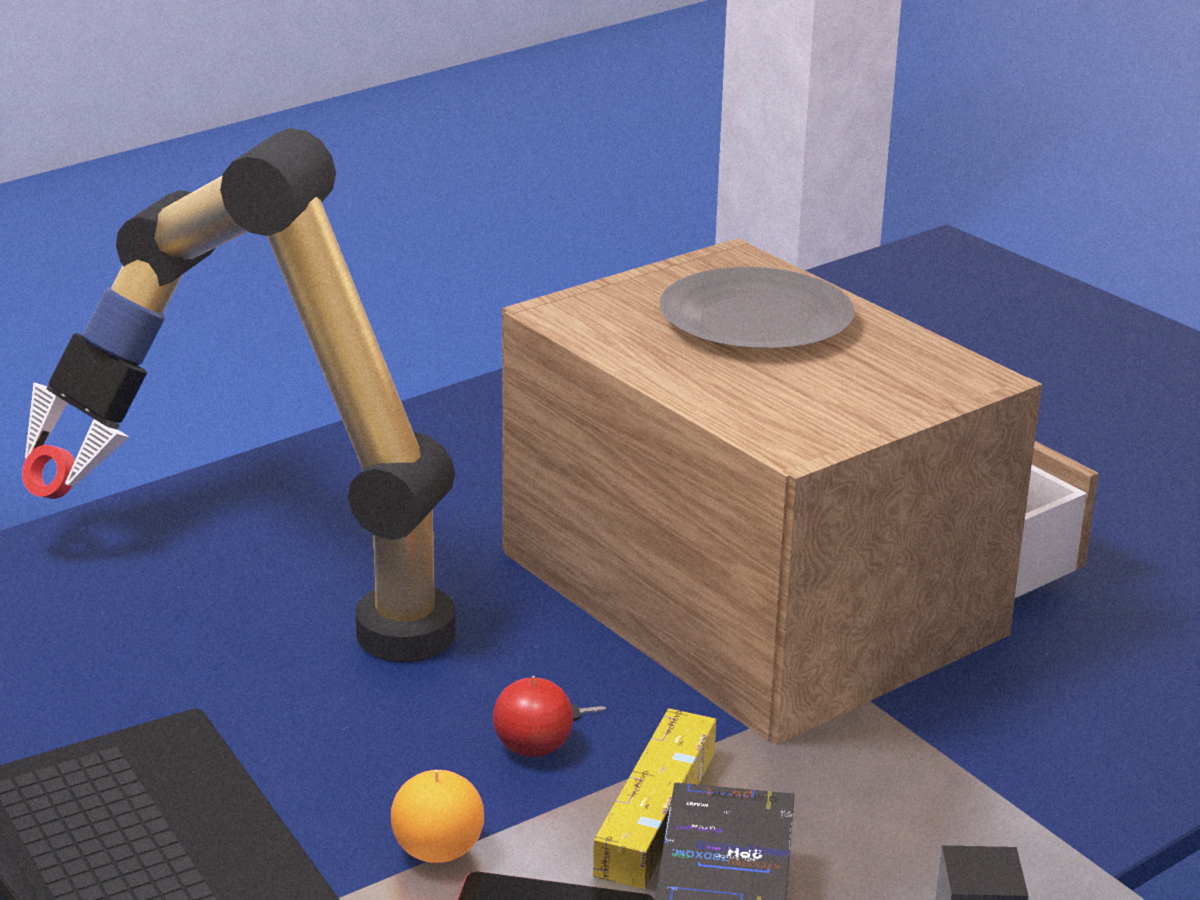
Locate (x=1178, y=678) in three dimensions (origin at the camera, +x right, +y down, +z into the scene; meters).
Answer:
(0.544, 0.215, 2.054)

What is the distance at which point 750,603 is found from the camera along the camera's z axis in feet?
6.279

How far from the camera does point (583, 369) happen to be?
2020mm

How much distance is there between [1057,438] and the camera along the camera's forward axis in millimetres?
2478

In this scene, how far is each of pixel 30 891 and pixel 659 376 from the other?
2.317 feet

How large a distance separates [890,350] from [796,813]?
0.454 metres

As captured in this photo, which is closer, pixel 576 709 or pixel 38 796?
pixel 38 796

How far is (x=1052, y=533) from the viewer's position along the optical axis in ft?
7.018

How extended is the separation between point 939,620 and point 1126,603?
0.821ft

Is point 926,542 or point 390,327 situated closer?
point 926,542

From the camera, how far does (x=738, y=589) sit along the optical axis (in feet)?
6.306

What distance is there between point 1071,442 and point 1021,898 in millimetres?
890

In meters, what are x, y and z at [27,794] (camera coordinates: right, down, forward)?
(-0.483, 0.291, 1.842)

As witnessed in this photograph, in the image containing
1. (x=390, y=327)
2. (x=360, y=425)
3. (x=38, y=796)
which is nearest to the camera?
(x=38, y=796)

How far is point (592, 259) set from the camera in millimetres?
4571

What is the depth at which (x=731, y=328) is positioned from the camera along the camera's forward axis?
6.789ft

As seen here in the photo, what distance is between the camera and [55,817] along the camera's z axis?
5.957 feet

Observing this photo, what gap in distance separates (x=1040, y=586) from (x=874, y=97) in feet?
7.065

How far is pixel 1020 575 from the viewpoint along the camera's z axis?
2.133m

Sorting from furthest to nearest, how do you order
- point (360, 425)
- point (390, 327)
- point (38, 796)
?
point (390, 327)
point (360, 425)
point (38, 796)

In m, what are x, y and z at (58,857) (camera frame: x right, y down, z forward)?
(-0.440, 0.331, 1.771)

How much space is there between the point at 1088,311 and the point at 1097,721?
36.19 inches

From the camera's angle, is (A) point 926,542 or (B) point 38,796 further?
(A) point 926,542
